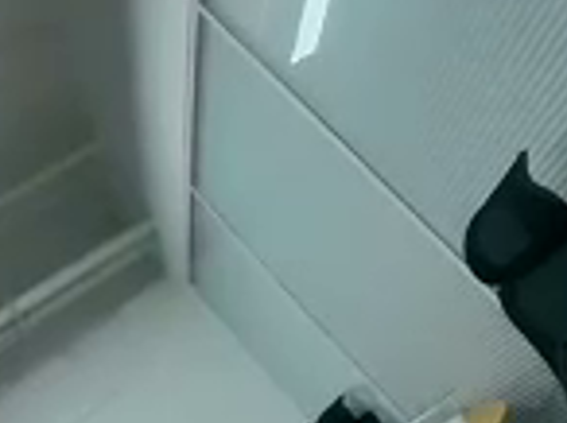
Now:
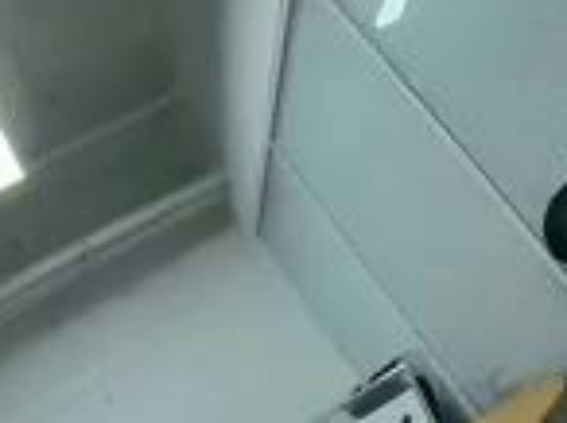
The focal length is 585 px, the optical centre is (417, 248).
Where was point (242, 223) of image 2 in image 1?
[174, 272]
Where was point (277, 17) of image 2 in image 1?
[186, 62]
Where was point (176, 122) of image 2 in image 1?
[95, 175]
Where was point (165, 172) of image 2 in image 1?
[89, 227]
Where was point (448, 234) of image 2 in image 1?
[376, 266]
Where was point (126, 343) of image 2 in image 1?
[65, 407]
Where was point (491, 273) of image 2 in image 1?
[422, 302]
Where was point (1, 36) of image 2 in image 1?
out of view
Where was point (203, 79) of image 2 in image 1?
[120, 129]
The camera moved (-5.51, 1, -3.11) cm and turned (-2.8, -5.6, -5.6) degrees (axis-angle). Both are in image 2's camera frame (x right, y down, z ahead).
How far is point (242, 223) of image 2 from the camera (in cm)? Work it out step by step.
Same point in image 1: (174, 272)
Lens distortion: too large to triangulate
Estimated depth ≈ 386.1 cm
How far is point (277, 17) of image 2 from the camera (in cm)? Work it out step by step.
Same point in image 1: (186, 62)
Lens distortion: too large to triangulate
Estimated depth ≈ 216.3 cm
